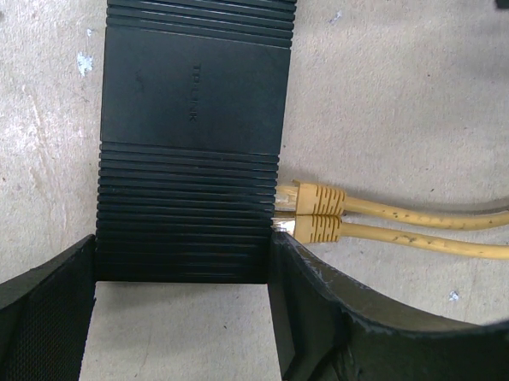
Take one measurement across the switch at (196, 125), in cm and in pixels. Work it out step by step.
Real size: about 6.3 cm
Edge pixels: (101, 120), (281, 130)
Size in pixels = sqrt((281 - 101)^2 + (130 - 120)^2) = 180 px
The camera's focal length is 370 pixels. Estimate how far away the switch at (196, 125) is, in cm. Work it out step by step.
Depth = focal length * real size / size in pixels = 370 * 6.3 / 180 = 12.9 cm
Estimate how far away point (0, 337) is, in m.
0.065
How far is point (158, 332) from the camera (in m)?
0.167
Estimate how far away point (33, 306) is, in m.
0.081
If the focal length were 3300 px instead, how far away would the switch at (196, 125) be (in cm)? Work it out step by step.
Depth = focal length * real size / size in pixels = 3300 * 6.3 / 180 = 115.5 cm
